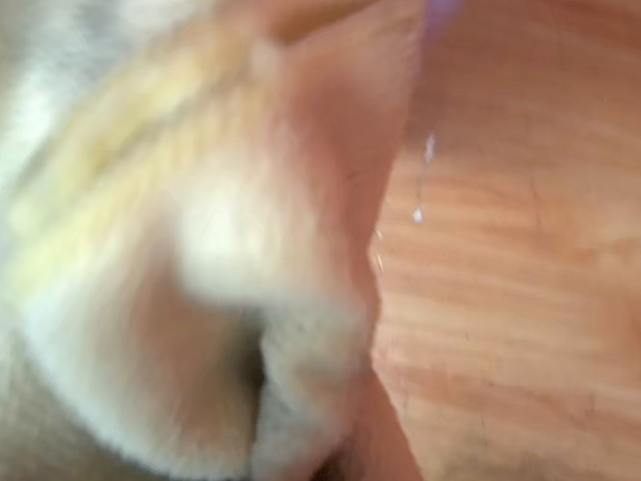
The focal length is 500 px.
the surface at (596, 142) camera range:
257 mm.
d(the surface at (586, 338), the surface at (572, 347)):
8 mm.
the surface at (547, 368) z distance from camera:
283 mm.
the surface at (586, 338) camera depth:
280 mm.
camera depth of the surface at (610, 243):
268 mm.
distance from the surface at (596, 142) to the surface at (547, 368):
110 mm.
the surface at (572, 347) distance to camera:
281 mm.
